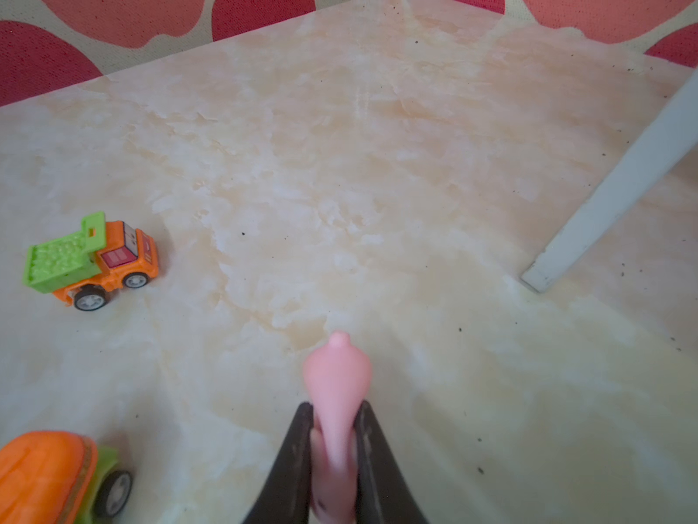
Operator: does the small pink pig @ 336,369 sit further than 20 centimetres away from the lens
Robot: no
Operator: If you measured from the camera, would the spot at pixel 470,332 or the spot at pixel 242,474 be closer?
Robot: the spot at pixel 242,474
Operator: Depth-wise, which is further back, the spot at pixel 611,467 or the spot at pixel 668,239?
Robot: the spot at pixel 668,239
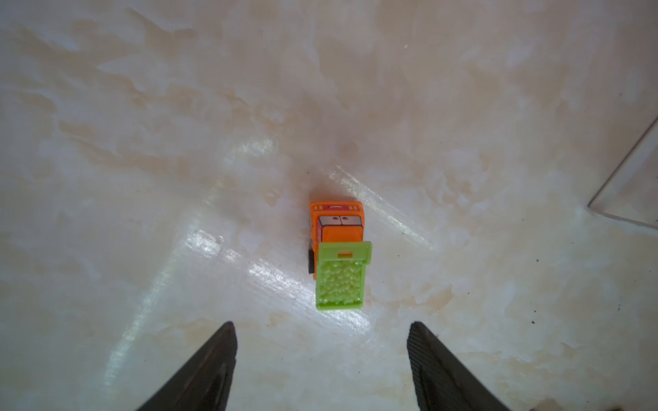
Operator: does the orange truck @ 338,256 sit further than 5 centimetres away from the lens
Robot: yes
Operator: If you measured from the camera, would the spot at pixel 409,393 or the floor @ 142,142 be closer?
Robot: the floor @ 142,142
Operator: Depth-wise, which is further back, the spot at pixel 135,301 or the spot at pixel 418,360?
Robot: the spot at pixel 135,301
